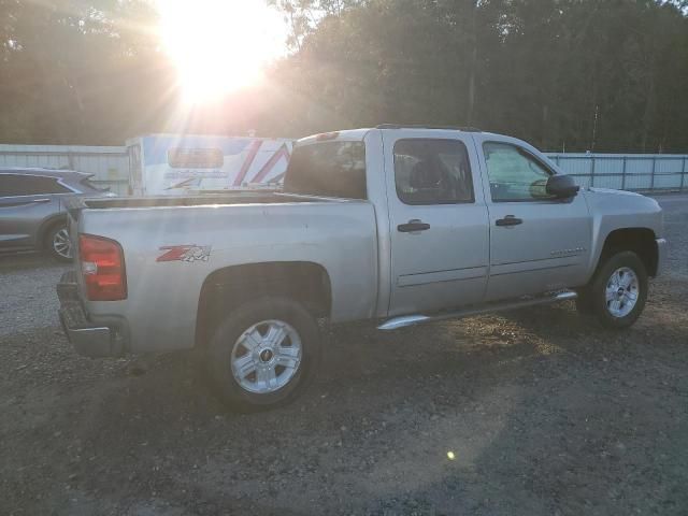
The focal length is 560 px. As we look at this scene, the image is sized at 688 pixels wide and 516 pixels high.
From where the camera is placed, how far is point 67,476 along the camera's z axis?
9.95 feet

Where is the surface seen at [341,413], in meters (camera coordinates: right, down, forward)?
(-0.02, 1.04, 3.78)

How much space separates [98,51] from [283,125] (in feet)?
40.2

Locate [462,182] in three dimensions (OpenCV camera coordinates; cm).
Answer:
(95, -61, 450)

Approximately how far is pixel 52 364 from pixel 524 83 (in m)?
36.3

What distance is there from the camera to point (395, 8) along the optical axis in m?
31.5

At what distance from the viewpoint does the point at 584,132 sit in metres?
45.2

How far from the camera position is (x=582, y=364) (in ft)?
15.0

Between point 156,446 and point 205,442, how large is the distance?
0.94ft

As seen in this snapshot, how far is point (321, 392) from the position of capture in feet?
13.5

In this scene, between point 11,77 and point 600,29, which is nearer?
point 11,77

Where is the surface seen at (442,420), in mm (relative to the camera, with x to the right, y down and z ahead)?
(638, 1056, 3645)

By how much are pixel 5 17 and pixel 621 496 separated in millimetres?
38322

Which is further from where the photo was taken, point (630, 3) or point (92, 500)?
point (630, 3)

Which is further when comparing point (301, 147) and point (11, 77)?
point (11, 77)

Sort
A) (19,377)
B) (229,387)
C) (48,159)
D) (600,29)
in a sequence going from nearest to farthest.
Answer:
(229,387)
(19,377)
(48,159)
(600,29)

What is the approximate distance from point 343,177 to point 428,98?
29622mm

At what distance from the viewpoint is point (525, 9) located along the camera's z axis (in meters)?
34.9

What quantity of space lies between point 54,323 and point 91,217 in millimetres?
3132

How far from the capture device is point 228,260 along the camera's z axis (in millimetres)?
3467

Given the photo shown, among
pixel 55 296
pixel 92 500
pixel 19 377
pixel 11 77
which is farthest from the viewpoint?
pixel 11 77

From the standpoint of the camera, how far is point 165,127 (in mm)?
36062

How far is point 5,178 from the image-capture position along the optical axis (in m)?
9.15
